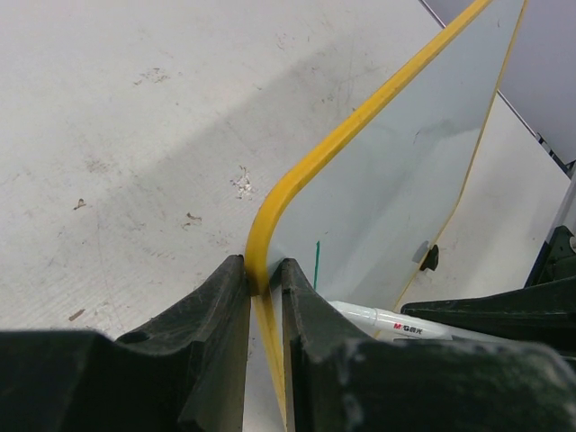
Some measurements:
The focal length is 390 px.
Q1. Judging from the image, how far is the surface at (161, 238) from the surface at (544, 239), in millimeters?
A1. That's roughly 571 millimeters.

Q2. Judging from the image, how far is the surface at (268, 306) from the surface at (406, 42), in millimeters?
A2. That's roughly 599 millimeters.

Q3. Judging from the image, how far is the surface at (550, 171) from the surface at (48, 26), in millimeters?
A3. That's roughly 761 millimeters.

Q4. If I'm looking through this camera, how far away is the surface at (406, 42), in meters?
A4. It's roughly 0.621 meters from the lens.

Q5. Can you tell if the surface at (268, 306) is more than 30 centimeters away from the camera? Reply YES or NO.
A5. NO

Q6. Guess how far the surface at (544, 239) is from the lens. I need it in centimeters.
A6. That's 60.4 centimeters.

